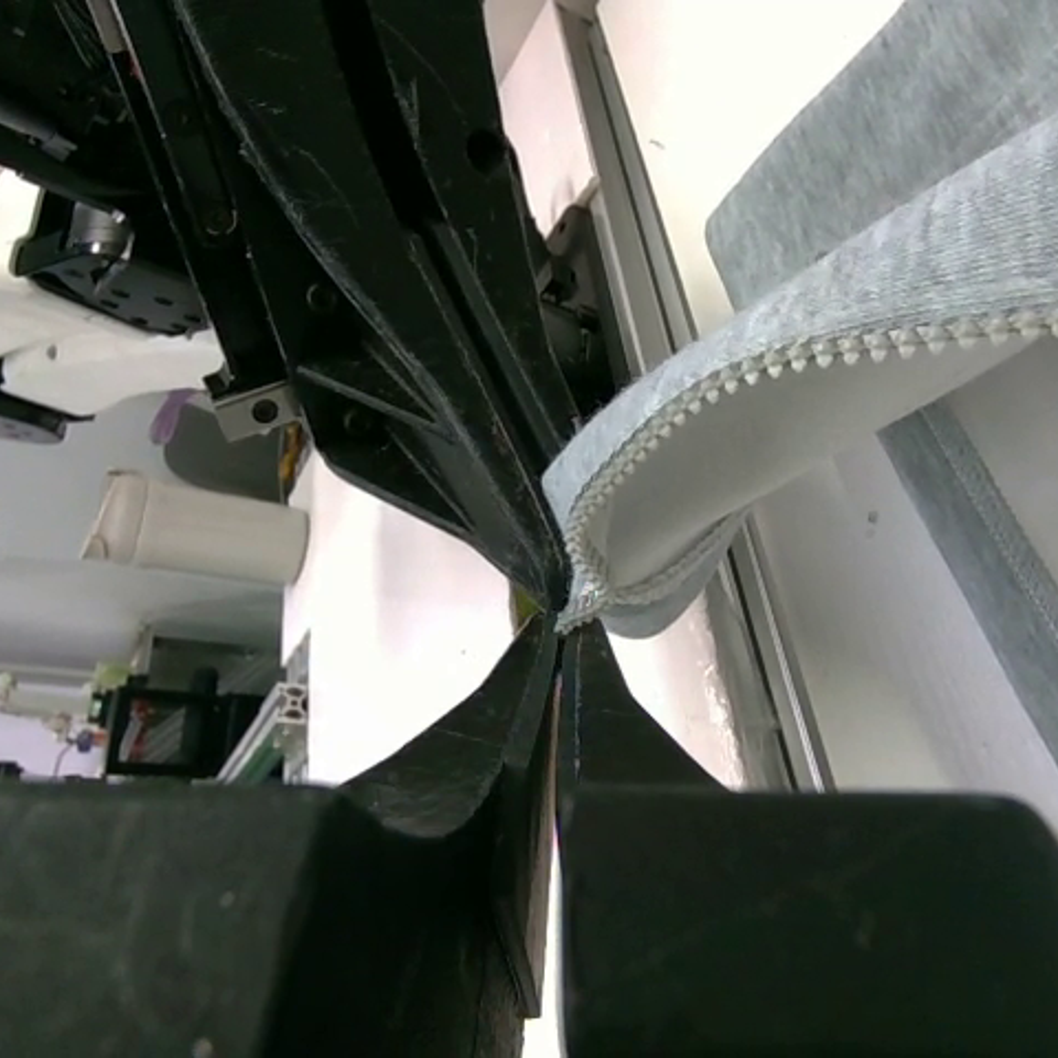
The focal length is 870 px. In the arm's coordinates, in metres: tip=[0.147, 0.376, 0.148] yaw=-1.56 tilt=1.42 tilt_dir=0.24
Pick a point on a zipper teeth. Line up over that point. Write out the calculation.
Zipper teeth: at (587, 600)
Going straight down, the gripper lands at: (1017, 718)
Gap right in the image: about 0.012 m (measured in the arm's xy plane; from this camera angle, the point appears left of the landing spot)
Gap up in the image: about 0.003 m
Image right, in the arm's axes = (cos(yaw), sin(yaw)) = (cos(-1.56), sin(-1.56)) = (0.011, -1.000)
Image up, in the arm's axes = (-sin(yaw), cos(yaw)) = (1.000, 0.011)
Move = gap right * image right + gap up * image up = 0.012 * (0.011, -1.000) + 0.003 * (1.000, 0.011) = (0.003, -0.012) m
New position = tip + move = (0.147, 0.376) + (0.003, -0.012) = (0.150, 0.364) m
Distance to move = sqrt(0.003^2 + (-0.012)^2) = 0.012 m
Lined up before moving (within 0.02 m)? 0.012 < 0.02, so yes
